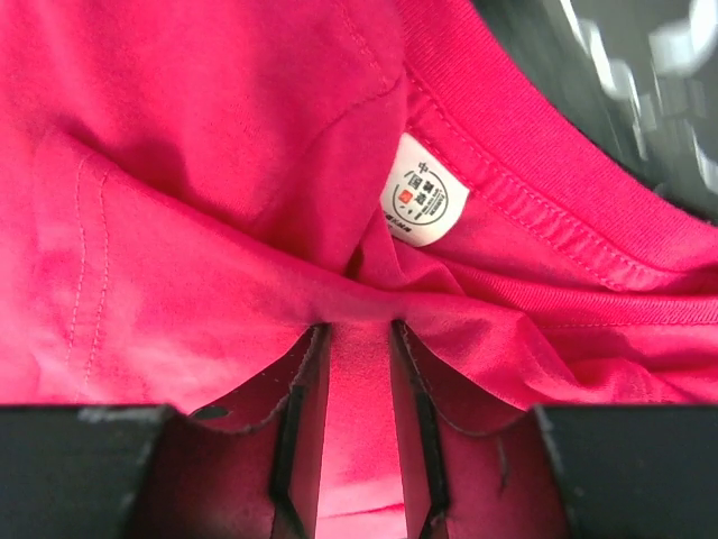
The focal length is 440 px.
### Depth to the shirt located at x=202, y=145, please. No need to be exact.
5 in, roughly.

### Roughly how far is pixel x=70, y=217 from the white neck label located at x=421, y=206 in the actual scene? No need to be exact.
4 in

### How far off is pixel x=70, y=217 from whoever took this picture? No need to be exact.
Close to 5 in.

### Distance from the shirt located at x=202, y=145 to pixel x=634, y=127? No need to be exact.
That's roughly 4 in.

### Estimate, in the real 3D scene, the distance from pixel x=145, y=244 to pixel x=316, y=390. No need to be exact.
Estimated: 3 in.

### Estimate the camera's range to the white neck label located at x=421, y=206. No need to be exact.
Estimated at 5 in.

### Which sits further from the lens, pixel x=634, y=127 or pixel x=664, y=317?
Pixel x=664, y=317 lies farther out.

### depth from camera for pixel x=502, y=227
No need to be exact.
Its depth is about 5 in.

